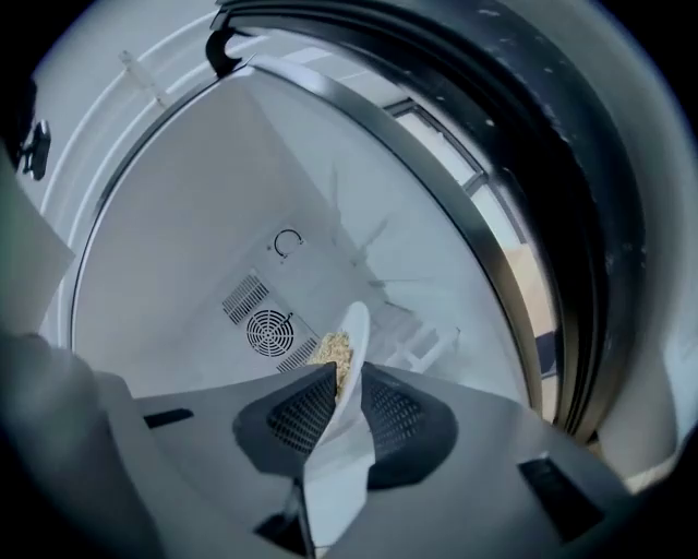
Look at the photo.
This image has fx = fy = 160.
**Question:** Where along the depth axis is point (240, 287), counting from the camera? Roughly is fine. Reply in plain English.
**Answer:** Maybe 248 millimetres.

**Question:** camera distance: point (407, 192) less than point (252, 271)?
**Answer:** yep

**Question:** camera to the round fan grille located at (266, 328) longer than camera to point (242, 202)?
**Answer:** yep

**Question:** Kindly provide the distance between point (242, 202) and the round fan grille located at (266, 328). Roughly is fine. Reply in plain English.
**Answer:** Approximately 190 millimetres.

**Question:** What distance separates point (275, 334) from the camera? Roughly is fine. Reply in plain English.
**Answer:** 250 millimetres, roughly.

**Question:** Measure point (240, 287) to point (275, 334), straight line. Roughly is fine. Reply in plain English.
**Answer:** 98 millimetres or so.

